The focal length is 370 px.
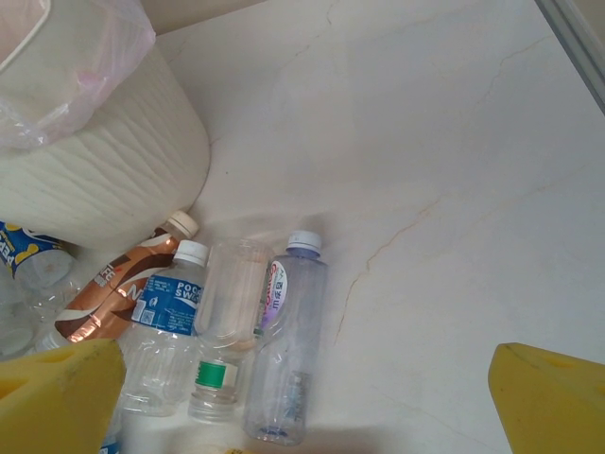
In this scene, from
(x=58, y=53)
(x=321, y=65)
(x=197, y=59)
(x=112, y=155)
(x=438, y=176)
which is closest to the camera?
(x=58, y=53)

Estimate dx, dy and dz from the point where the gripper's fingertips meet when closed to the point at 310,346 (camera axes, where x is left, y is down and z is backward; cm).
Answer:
(-0.7, 7.4, -23.9)

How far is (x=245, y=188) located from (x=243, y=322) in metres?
0.154

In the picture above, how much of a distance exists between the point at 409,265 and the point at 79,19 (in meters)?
0.326

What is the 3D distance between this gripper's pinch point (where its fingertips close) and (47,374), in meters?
0.056

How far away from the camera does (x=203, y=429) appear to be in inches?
13.69

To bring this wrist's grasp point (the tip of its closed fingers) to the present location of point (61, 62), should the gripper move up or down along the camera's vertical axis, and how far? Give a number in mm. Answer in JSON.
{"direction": "up", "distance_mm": 135}

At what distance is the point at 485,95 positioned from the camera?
41.4 cm

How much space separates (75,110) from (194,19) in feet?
1.307

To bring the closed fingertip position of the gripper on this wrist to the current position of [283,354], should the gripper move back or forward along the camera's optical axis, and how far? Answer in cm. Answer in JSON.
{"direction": "forward", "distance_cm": 23.1}

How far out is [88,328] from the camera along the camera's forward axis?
34.6 cm

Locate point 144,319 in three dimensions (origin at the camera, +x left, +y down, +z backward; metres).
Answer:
(0.141, 0.083, -0.334)

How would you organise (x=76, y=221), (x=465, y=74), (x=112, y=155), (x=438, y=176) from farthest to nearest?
(x=465, y=74)
(x=438, y=176)
(x=76, y=221)
(x=112, y=155)

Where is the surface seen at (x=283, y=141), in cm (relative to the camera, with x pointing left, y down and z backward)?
(2.1, -10.3, -44.5)

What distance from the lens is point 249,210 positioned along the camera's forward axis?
42.2 centimetres

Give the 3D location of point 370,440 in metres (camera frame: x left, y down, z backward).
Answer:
(-0.060, 0.184, -0.319)

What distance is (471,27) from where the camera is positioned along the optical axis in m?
0.450

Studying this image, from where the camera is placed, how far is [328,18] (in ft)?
1.648

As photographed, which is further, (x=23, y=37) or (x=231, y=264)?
(x=231, y=264)

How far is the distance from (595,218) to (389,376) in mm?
243

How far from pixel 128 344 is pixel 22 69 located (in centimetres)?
24.3

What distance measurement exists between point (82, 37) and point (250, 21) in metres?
0.348

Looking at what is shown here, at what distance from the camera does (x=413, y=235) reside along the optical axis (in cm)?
37.5

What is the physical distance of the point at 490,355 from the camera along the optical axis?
0.324 meters

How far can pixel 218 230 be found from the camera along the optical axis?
16.58 inches

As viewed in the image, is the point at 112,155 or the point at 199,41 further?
the point at 199,41

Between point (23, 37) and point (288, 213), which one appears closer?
point (23, 37)
